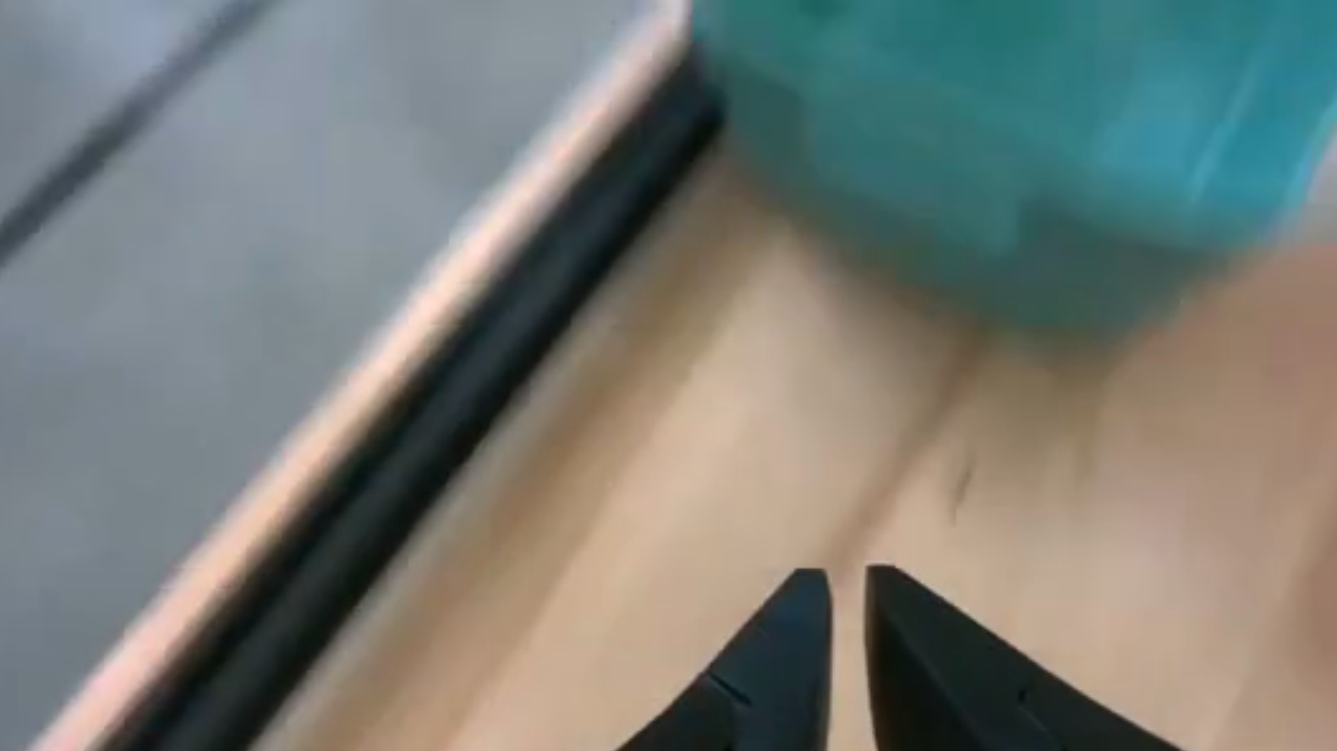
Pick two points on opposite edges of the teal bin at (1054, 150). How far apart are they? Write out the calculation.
Actual size ≈ 11.2 cm
Edges: (754, 167), (1315, 167)
Size in the image = 1315 - 754 = 561 px
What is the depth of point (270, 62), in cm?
128.9
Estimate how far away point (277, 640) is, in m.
0.189
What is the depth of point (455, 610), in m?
0.196
